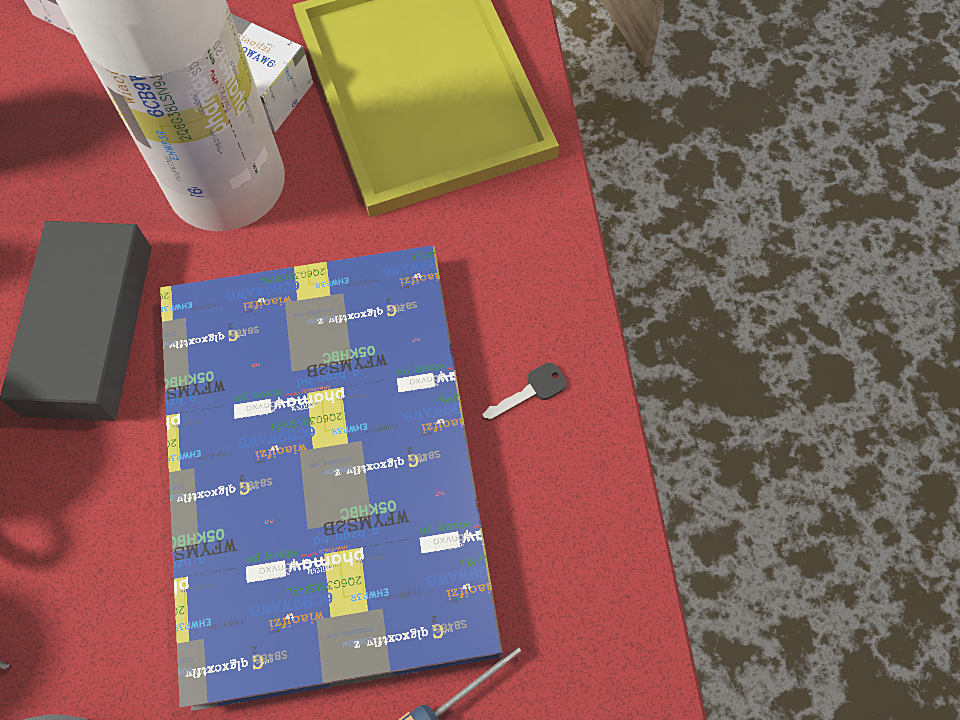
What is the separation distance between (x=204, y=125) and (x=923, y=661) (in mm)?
1213

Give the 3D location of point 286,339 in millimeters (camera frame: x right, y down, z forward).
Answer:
(-111, -12, 594)

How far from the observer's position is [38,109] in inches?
27.08

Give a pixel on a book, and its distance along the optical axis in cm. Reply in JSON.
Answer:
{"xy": [319, 481], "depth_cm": 56.0}

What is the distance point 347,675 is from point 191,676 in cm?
7.9

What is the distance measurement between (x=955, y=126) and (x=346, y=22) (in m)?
1.327

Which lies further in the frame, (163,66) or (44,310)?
(44,310)

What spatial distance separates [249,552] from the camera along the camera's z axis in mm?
545

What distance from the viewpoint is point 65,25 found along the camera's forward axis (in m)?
0.705

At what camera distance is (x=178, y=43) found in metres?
0.498

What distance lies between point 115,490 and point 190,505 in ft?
0.185

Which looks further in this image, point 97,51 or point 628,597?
point 628,597

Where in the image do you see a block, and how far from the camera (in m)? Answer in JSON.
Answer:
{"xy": [77, 321], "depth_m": 0.591}

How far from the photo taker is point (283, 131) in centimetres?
67.6

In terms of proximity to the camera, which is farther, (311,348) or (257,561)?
(311,348)

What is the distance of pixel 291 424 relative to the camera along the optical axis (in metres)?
0.573

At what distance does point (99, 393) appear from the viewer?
57.4 cm

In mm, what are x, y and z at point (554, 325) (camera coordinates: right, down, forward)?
(44, -21, 617)

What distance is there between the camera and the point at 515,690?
535 millimetres
